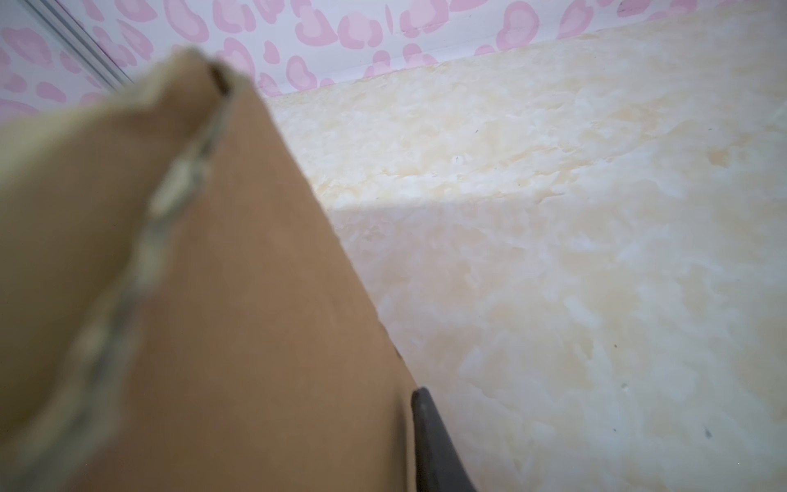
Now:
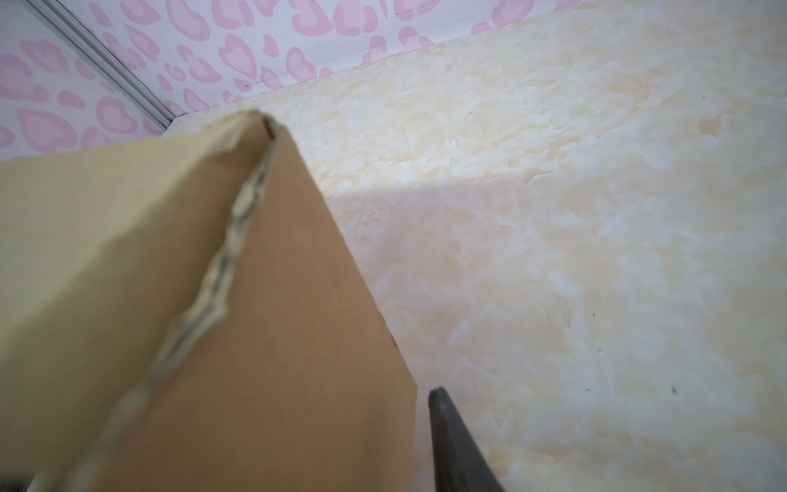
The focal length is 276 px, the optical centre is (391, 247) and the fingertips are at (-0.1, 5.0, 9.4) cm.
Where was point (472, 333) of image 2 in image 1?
[486, 362]
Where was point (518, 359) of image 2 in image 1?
[536, 393]
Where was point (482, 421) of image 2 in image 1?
[498, 462]
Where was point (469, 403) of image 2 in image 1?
[484, 441]
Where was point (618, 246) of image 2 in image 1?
[636, 273]
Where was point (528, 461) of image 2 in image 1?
out of view
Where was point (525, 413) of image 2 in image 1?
[547, 455]
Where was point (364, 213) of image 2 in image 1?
[366, 227]
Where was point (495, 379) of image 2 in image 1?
[512, 414]
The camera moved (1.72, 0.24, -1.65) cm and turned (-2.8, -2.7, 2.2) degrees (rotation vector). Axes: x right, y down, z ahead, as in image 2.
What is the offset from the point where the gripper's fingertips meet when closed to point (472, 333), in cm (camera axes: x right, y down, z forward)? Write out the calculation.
Match in image 1: (486, 362)
Lens distortion: small
Without the rotation = (486, 362) rotated by (2.8, 2.7, -2.2) degrees = (503, 344)
Disparity in x = 503 - 472 = 31 px
Pixels from centre = 503 - 391 = 112 px
Depth = (focal length * move right - pixels from centre * move ahead) / disparity = (276 * 1.72 - 112 * (-1.65)) / 31 = (474.72 - (-184.8)) / 31 = 659.52 / 31 = 21.3 cm
Right of the camera ~ 6.3 cm
Down from the camera ~ 6.2 cm
From the fingertips = (right, down, depth) - fingertips = (6.3, 6.2, 21.3) - (-0.1, 5.0, 9.4) = (6.4, 1.2, 11.9) cm
Between the fingers? no
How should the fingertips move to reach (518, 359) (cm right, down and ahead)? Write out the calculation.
Match in image 1: (536, 393)
Lens distortion: small
Without the rotation = (536, 393) rotated by (2.8, 2.7, -2.2) degrees = (555, 374)
Disparity in x = 555 - 518 = 37 px
Pixels from centre = 555 - 391 = 164 px
Depth = (focal length * move right - pixels from centre * move ahead) / disparity = (276 * 1.72 - 164 * (-1.65)) / 37 = (474.72 - (-270.6)) / 37 = 745.32 / 37 = 20.1 cm
Right of the camera ~ 9.3 cm
Down from the camera ~ 7.7 cm
From the fingertips = (right, down, depth) - fingertips = (9.3, 7.7, 20.1) - (-0.1, 5.0, 9.4) = (9.4, 2.7, 10.7) cm
Between the fingers? no
